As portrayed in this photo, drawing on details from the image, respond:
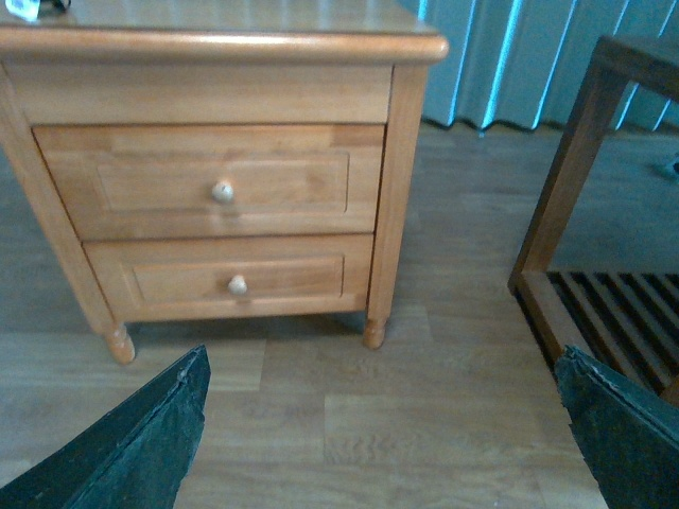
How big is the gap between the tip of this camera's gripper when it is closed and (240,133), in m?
0.409

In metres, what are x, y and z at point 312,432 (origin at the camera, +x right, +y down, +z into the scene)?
(-0.041, 0.250, 0.611)

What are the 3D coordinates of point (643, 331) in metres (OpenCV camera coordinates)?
(0.533, 0.126, 0.737)

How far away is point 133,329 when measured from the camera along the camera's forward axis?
0.747 metres

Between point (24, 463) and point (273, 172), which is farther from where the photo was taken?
point (24, 463)

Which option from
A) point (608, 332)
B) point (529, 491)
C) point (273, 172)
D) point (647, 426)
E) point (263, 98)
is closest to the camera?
point (647, 426)

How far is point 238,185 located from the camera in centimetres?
49.6

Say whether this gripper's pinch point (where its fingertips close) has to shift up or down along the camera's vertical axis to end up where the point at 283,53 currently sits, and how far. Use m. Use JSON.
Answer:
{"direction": "up", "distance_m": 0.221}

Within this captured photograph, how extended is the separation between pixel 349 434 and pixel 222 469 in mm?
181

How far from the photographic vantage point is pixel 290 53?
0.404m

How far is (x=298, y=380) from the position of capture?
2.227 feet

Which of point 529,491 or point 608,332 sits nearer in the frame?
point 529,491

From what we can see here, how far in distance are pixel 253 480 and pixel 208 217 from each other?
35.0 cm

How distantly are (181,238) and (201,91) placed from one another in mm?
190

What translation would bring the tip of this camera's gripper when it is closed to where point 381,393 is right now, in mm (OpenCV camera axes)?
(56, 190, 566)

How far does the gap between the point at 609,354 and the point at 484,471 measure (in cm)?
28.7

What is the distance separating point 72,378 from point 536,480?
2.328 ft

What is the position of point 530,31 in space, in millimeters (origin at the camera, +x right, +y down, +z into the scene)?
(610, -733, 1340)

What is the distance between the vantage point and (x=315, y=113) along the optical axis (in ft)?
1.486

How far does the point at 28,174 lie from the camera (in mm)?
459

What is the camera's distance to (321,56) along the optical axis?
0.409 metres

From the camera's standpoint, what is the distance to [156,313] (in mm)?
615

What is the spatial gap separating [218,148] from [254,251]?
0.148 meters

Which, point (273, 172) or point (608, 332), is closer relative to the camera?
point (273, 172)

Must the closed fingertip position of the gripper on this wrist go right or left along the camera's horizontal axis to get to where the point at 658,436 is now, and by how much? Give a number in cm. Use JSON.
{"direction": "right", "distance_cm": 4.6}

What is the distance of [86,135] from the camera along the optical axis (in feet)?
1.449

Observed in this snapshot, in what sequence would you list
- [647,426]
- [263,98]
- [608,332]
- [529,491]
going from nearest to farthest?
1. [647,426]
2. [263,98]
3. [529,491]
4. [608,332]
